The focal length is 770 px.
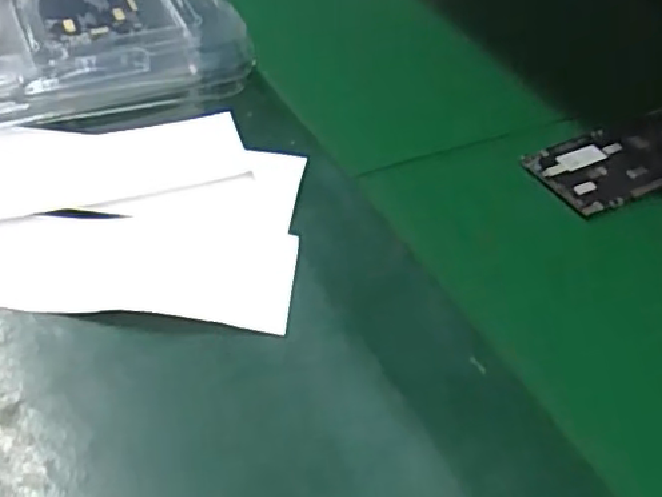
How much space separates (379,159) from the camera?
345 mm

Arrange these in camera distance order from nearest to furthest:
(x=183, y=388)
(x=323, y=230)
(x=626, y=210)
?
(x=183, y=388)
(x=323, y=230)
(x=626, y=210)

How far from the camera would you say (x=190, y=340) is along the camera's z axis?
0.843 ft

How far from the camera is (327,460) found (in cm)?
23.1

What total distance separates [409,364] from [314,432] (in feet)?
0.131

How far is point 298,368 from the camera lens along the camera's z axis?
25.3 cm

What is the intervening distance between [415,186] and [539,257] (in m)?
0.060

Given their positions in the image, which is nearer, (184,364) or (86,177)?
(184,364)

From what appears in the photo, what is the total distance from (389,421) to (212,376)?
58mm

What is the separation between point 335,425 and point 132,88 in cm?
17.8

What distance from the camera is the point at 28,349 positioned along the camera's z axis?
25.0 cm

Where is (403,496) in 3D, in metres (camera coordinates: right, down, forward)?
(0.021, 0.073, 0.225)

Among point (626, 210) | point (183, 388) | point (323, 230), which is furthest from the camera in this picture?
point (626, 210)

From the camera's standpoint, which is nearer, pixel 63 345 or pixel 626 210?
pixel 63 345

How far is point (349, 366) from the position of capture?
0.831ft

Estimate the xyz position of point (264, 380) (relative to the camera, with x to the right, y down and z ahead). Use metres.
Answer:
(-0.021, 0.043, 0.249)

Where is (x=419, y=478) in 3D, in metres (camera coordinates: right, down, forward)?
(0.026, 0.069, 0.228)

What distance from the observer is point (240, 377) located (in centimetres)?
24.9

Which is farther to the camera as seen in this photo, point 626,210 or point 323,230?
point 626,210

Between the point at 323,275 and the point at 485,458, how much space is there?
0.288 ft

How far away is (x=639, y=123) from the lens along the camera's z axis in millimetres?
382

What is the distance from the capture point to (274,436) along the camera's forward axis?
0.236 m
